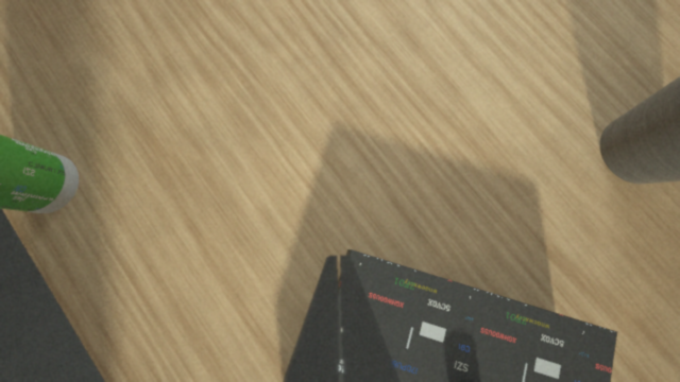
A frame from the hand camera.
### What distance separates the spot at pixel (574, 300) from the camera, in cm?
27.7

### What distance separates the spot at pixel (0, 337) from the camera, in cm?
101.2

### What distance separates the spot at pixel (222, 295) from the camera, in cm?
27.4

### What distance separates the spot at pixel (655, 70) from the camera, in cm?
31.6

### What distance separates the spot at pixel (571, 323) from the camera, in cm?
21.4

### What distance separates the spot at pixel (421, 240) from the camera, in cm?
28.5

